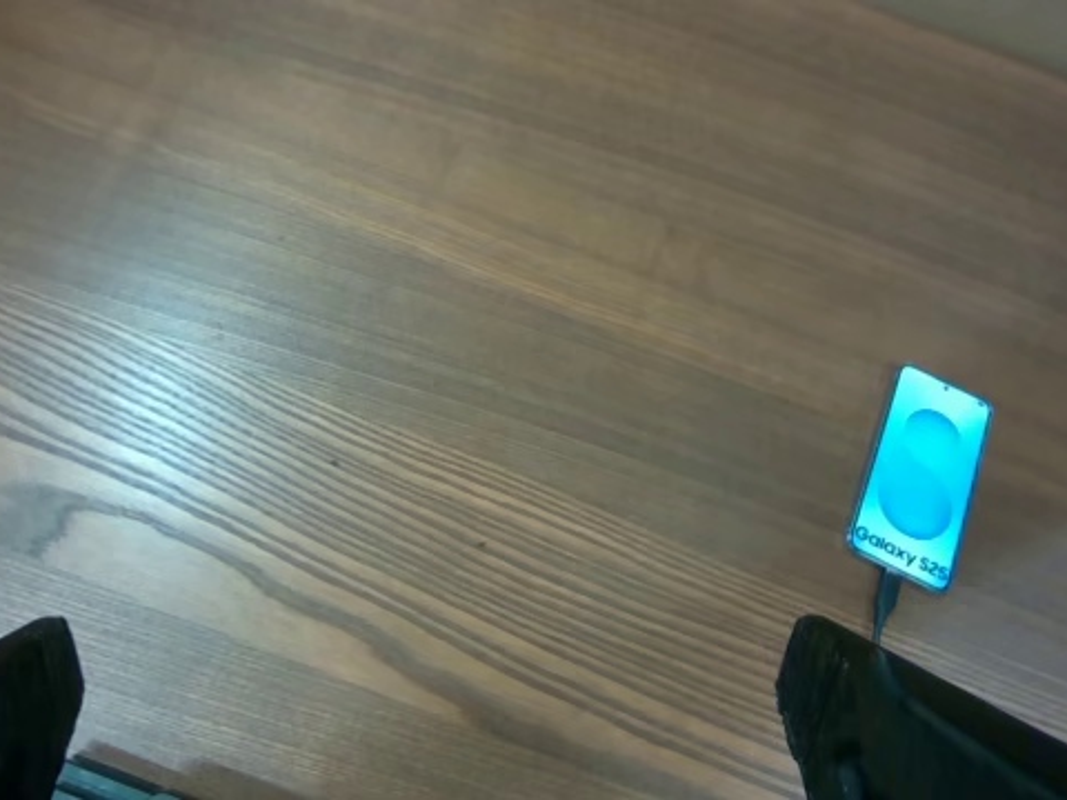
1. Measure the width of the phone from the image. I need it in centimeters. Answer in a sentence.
I'd say 7.3 centimeters.
